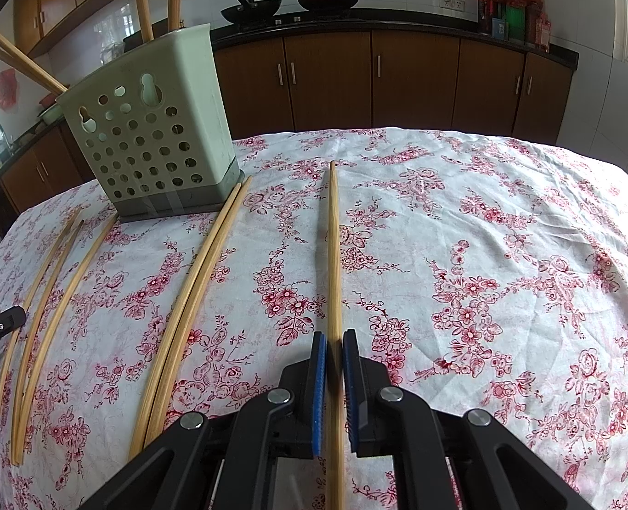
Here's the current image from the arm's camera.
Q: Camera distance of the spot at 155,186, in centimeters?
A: The spot at 155,186 sits about 20.3 cm away.
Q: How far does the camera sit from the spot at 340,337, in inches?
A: It's 5.0 in away.
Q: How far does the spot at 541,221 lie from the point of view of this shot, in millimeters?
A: Its depth is about 175 mm.
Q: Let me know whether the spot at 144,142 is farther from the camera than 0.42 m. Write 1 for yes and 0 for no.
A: 0
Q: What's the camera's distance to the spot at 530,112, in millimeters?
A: Its depth is about 1052 mm.
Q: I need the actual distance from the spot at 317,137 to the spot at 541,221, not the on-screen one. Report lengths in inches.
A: I'd say 9.3 in.
